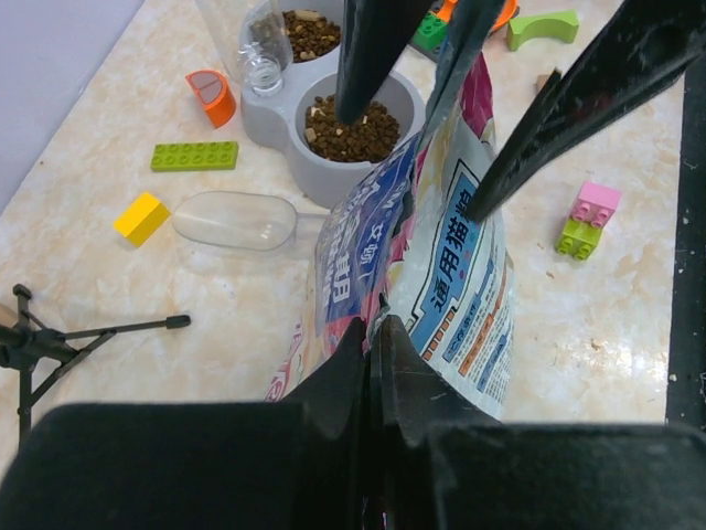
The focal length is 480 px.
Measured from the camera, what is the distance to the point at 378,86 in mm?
170

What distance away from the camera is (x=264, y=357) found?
0.444m

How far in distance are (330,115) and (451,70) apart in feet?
1.244

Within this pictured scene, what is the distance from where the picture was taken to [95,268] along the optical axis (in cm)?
50.9

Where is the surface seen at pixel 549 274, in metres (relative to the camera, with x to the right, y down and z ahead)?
(0.185, 0.009, 0.438)

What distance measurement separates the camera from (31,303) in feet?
1.653

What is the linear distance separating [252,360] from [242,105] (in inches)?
10.91

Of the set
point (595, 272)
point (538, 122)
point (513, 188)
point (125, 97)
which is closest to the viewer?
point (538, 122)

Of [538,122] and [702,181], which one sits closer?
[538,122]

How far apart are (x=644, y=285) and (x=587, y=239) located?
7.2cm

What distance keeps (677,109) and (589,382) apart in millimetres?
320

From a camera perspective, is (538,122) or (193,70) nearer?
(538,122)

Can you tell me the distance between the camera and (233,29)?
0.443 meters

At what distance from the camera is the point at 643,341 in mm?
401

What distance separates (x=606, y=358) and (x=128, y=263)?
47.3 centimetres

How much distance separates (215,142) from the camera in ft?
1.788

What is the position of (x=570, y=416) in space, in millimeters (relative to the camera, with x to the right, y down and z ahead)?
(182, 126, 386)

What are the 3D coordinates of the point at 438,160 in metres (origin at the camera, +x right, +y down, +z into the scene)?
(0.030, -0.037, 0.168)

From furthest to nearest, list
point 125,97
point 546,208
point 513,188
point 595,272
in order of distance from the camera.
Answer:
point 125,97
point 546,208
point 595,272
point 513,188

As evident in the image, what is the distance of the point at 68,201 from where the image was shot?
1.811ft

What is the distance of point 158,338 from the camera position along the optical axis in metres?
0.467

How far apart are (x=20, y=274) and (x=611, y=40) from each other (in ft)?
1.934
